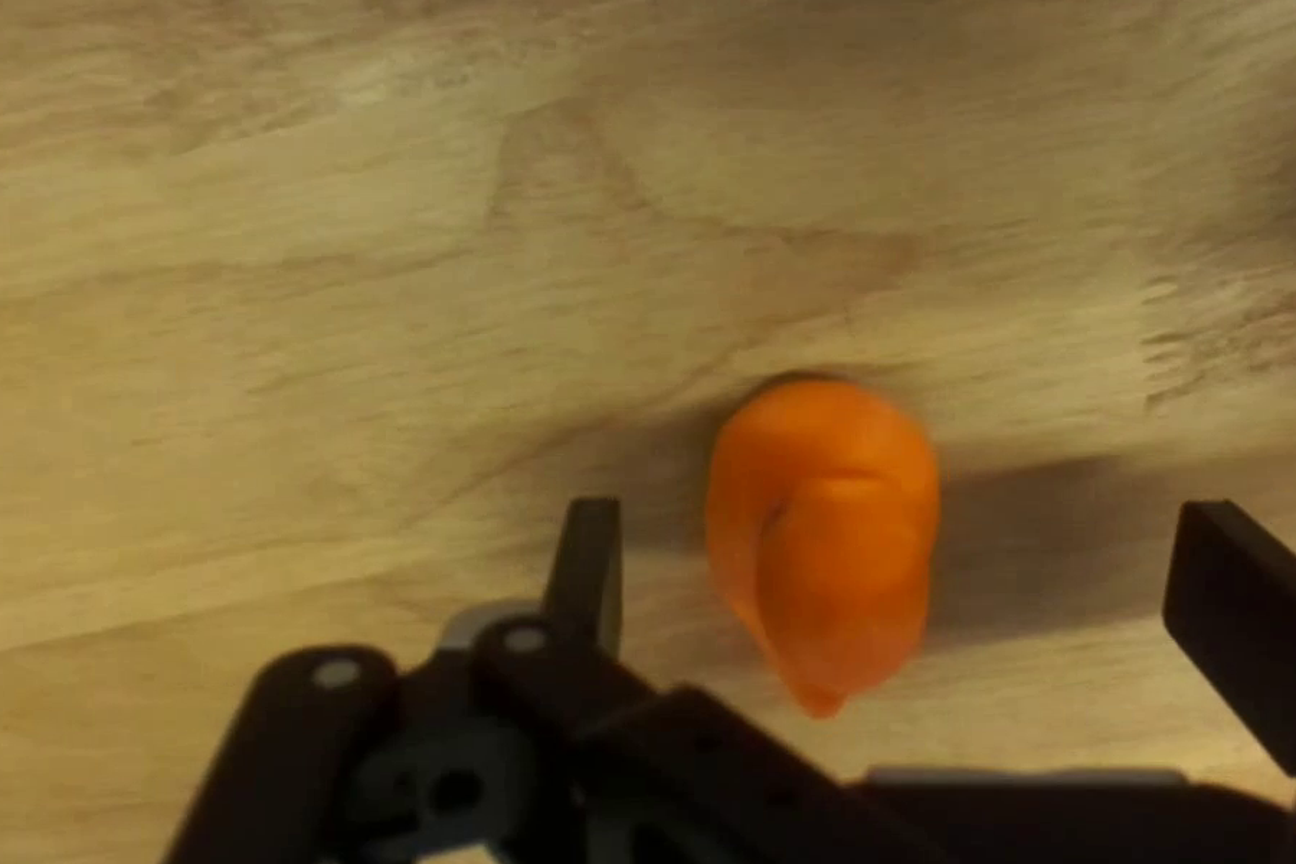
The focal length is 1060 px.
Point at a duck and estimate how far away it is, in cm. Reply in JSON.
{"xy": [830, 542], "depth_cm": 14.1}
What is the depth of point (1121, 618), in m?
0.185
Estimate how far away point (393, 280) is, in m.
0.164
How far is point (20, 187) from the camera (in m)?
0.160
